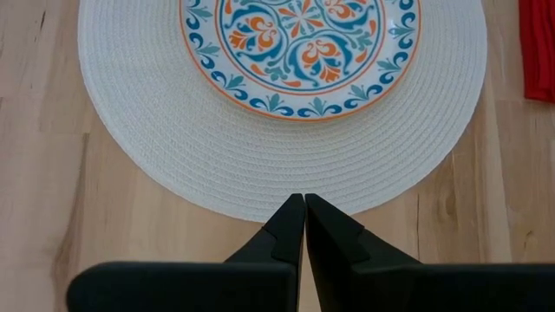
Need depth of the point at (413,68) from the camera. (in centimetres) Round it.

about 25 centimeters

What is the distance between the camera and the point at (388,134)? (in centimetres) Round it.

about 24 centimeters

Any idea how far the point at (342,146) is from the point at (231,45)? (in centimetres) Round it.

about 13 centimeters

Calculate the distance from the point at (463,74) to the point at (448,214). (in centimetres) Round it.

about 13 centimeters

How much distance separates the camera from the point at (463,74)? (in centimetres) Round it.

about 25 centimeters

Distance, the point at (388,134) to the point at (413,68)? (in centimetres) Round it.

about 7 centimeters

